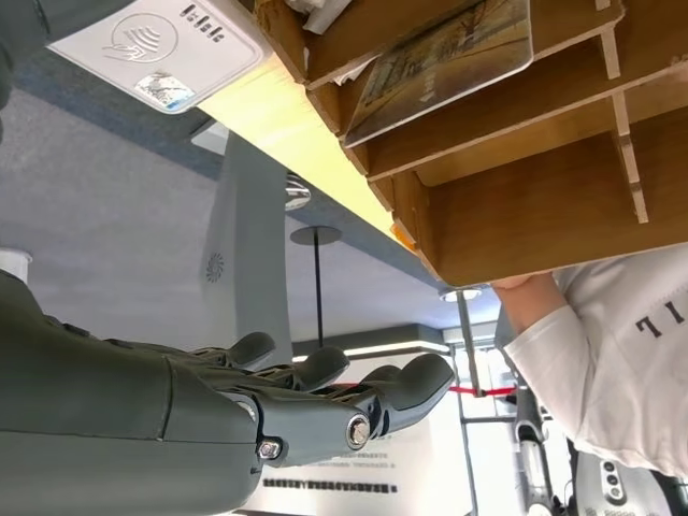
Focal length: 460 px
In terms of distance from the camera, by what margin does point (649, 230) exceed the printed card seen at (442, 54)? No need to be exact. 0.08 meters behind.
